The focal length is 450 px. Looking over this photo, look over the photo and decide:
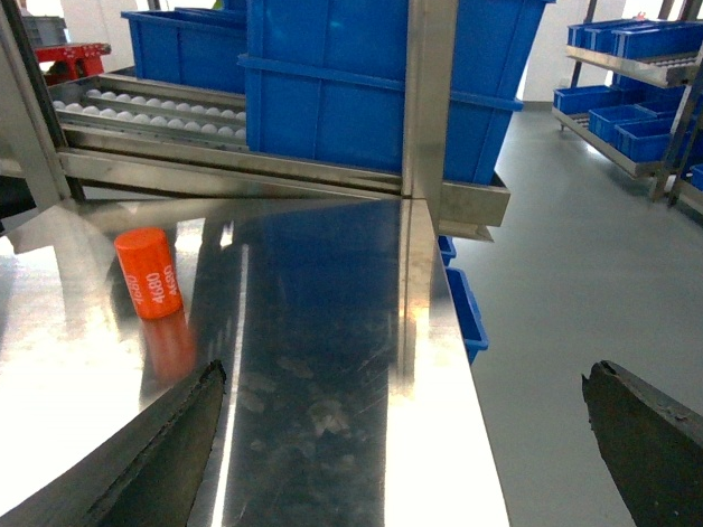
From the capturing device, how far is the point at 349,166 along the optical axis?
79.6 cm

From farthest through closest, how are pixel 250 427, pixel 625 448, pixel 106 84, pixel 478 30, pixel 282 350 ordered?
pixel 106 84 → pixel 478 30 → pixel 282 350 → pixel 250 427 → pixel 625 448

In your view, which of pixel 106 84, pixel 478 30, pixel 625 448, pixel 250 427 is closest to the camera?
pixel 625 448

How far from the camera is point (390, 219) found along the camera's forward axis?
2.247 ft

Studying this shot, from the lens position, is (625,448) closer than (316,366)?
Yes

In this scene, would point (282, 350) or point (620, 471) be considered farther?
point (282, 350)

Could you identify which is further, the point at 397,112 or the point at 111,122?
the point at 111,122

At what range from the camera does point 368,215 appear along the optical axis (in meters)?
0.697

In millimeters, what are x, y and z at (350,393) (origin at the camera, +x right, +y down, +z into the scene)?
(0, 108, 369)

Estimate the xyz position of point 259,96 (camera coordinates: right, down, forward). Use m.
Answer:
(-0.159, -0.288, 0.778)

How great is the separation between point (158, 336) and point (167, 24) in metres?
0.999

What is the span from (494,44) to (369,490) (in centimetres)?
67.6

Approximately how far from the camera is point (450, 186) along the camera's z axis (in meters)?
0.788

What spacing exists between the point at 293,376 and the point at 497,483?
0.183m

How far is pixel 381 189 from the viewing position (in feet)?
2.590

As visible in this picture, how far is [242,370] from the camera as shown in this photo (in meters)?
0.394

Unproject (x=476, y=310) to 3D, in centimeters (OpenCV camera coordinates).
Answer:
(32.3, 12.2, 114.6)

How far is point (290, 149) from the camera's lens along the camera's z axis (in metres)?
0.820

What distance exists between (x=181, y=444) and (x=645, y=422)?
85mm

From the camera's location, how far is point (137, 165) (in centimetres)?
75.2

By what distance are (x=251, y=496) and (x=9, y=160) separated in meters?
0.822

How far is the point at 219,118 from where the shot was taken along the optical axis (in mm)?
1065

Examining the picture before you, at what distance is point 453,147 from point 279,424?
1.962 feet
